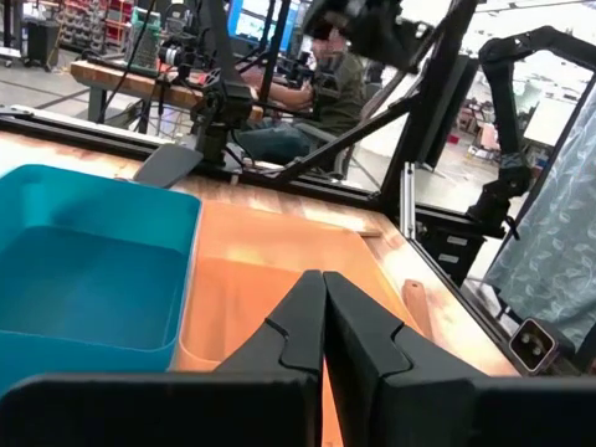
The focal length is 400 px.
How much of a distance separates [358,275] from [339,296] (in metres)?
0.396

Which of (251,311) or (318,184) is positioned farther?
(318,184)

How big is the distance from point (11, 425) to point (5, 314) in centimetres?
35.6

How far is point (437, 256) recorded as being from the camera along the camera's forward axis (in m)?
0.882

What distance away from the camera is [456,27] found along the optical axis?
0.725 meters

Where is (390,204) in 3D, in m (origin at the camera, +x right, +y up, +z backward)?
(0.196, 0.041, -0.864)

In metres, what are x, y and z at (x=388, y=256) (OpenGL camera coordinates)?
(0.144, -0.053, -0.653)

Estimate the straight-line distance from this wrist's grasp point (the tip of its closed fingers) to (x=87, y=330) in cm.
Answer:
29.0

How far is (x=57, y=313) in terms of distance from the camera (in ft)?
1.095

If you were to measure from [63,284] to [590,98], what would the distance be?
184.8 cm

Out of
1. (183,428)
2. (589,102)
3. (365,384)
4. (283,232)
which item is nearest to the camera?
(183,428)

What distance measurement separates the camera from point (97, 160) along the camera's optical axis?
2.269 feet

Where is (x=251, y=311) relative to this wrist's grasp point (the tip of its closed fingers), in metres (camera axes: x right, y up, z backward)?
(-0.054, -0.068, -0.293)

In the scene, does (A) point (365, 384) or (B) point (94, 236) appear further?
(B) point (94, 236)

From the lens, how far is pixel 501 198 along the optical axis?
0.833 m

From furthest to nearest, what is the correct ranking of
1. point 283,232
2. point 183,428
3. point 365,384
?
point 283,232 > point 365,384 > point 183,428

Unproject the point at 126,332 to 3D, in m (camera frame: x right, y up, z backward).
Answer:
(-0.147, -0.093, -0.336)

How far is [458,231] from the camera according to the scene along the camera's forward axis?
86.6cm

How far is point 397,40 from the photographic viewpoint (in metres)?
0.461

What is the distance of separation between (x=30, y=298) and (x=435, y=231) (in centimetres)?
73.9

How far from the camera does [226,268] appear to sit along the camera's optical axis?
463mm

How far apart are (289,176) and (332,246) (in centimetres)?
34.0

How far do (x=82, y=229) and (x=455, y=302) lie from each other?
1.617 ft

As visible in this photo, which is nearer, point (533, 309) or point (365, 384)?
point (365, 384)

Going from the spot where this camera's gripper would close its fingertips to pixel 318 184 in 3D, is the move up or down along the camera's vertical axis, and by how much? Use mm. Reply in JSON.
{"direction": "up", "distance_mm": 102}

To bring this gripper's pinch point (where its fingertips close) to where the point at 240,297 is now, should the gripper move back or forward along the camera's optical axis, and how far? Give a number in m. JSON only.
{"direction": "forward", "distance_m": 0.309}

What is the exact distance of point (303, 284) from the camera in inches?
3.78
